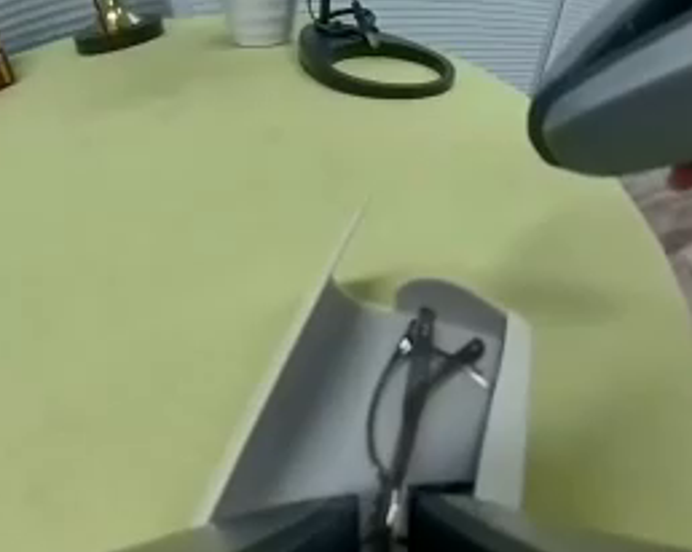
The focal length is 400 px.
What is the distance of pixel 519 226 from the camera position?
0.232 meters

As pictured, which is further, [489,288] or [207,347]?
[489,288]

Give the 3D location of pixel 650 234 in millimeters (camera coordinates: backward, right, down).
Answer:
(-234, 207, -31)

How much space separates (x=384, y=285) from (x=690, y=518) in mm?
172

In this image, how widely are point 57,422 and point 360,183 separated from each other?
0.686 ft

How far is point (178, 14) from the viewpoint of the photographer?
693mm

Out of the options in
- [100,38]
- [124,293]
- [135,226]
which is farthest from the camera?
[100,38]

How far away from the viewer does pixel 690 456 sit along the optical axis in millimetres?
132

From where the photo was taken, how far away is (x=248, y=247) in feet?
0.703

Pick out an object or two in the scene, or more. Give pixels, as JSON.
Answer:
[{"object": "open glasses case", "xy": [293, 408]}]

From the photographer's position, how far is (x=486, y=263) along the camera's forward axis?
8.22 inches

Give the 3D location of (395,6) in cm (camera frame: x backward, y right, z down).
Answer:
(-86.9, 11.1, -64.9)

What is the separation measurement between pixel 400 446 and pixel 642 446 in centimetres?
10.5

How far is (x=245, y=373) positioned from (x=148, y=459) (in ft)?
0.166

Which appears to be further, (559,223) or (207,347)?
(559,223)

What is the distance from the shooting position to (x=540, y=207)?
0.246m

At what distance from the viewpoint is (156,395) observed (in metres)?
0.155

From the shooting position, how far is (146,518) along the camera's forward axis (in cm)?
12.2
